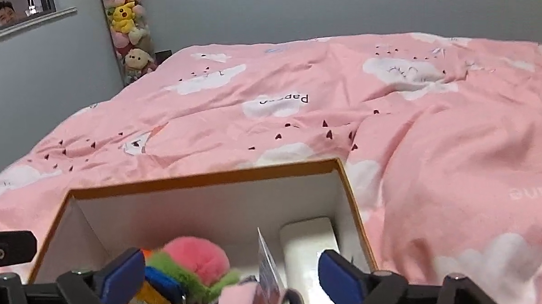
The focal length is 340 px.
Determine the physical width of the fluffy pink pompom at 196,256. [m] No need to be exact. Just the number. 0.06
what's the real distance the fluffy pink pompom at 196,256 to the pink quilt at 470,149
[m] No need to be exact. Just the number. 0.33
